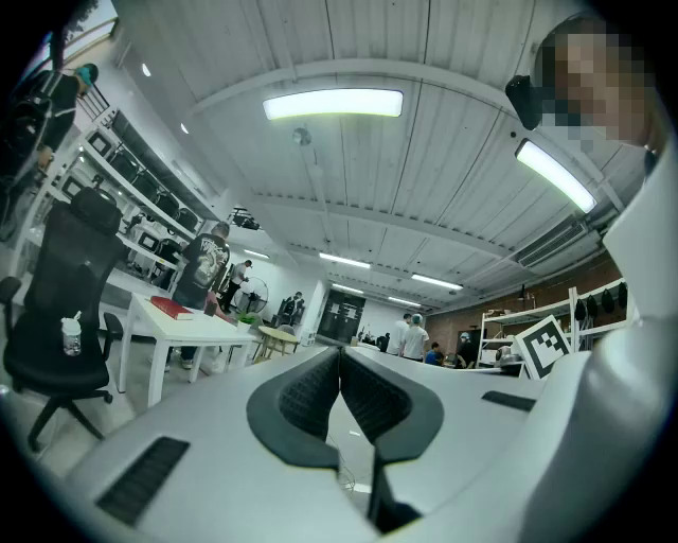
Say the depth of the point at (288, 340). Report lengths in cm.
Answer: It's roughly 205.4 centimeters from the lens.
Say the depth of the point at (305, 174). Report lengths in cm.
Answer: It's roughly 230.8 centimeters from the lens.
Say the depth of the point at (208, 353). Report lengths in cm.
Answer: It's roughly 203.8 centimeters from the lens.
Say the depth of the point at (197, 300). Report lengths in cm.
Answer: It's roughly 143.7 centimeters from the lens.
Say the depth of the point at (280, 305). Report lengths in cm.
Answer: It's roughly 511.6 centimeters from the lens.
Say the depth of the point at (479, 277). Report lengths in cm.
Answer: It's roughly 333.4 centimeters from the lens.
